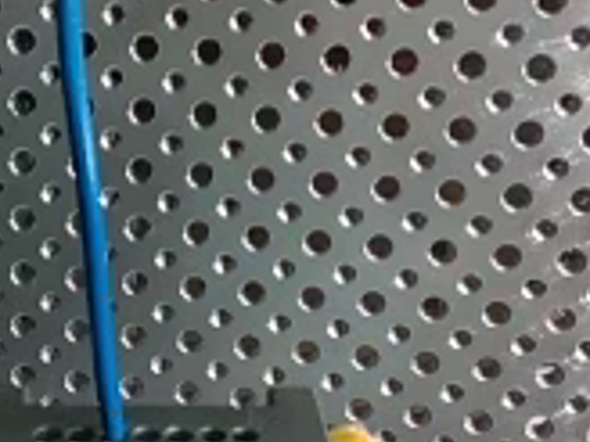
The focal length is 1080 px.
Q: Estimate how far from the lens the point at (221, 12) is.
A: 34.2 cm
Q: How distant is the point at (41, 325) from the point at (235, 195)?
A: 8.4 cm
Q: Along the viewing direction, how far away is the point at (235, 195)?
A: 35.9 cm
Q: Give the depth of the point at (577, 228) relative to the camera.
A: 36.1 cm
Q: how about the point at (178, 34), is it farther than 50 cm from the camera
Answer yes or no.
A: no
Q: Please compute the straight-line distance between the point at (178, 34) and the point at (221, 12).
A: 1.5 cm
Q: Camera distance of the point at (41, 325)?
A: 37.4 cm
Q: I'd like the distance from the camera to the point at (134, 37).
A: 34.4 cm
